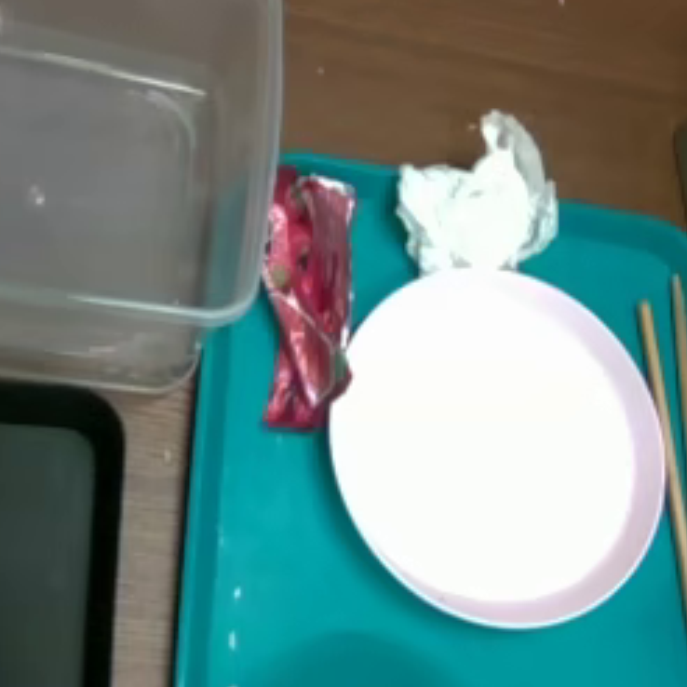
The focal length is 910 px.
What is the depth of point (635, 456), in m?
0.488
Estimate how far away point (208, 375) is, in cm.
44.0
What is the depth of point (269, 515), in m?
0.441
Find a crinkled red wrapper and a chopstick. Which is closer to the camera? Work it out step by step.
Crinkled red wrapper: at (308, 280), depth ≈ 46.3 cm
Chopstick: at (649, 336), depth ≈ 51.8 cm
Depths: 46.3 < 51.8
Answer: crinkled red wrapper
